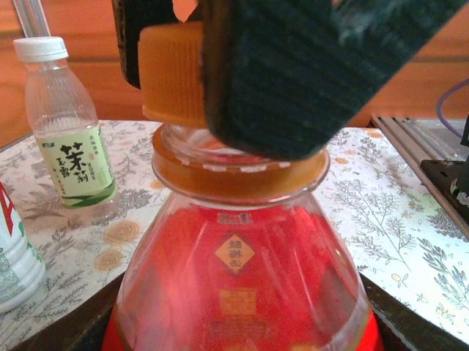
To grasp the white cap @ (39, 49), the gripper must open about 2 centimetres.
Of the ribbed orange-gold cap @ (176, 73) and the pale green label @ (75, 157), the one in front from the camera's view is the ribbed orange-gold cap.
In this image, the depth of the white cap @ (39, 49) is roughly 25 centimetres.
